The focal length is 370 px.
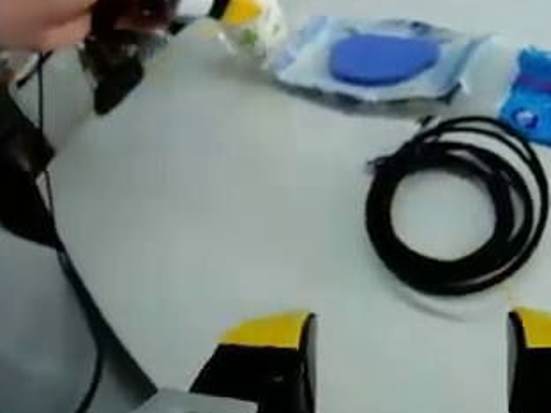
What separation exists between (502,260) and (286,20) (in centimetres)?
41.9

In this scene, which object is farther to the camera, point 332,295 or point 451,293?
point 332,295

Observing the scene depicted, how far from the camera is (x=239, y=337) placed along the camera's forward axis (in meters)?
0.098

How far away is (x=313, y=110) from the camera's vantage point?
1.039 feet

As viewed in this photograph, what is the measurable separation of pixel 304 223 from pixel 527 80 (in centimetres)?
19.0

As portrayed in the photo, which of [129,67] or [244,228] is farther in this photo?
[129,67]

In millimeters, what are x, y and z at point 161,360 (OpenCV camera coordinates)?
(-85, 105, 235)

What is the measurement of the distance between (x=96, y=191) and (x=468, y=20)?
449mm

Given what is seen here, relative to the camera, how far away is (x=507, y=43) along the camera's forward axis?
0.266 metres

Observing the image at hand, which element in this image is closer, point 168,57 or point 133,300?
point 133,300

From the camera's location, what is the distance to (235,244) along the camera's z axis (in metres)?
0.265

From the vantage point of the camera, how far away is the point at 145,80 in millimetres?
533

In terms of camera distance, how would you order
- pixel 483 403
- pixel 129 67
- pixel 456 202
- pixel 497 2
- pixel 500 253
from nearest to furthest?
1. pixel 483 403
2. pixel 500 253
3. pixel 456 202
4. pixel 497 2
5. pixel 129 67

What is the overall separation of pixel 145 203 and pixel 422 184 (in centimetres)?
24.7

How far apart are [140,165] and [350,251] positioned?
0.261m

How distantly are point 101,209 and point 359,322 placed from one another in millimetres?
296

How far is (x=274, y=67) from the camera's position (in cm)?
35.7

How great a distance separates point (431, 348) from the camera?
0.168 metres

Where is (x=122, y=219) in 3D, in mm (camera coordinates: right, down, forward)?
(-150, 17, 344)

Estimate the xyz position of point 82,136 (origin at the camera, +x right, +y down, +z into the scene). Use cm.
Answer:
(-30.8, -8.8, 52.0)

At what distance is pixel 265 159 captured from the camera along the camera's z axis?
0.304 meters

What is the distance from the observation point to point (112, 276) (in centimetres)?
30.5

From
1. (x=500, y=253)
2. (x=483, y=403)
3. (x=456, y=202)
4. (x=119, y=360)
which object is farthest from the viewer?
(x=119, y=360)
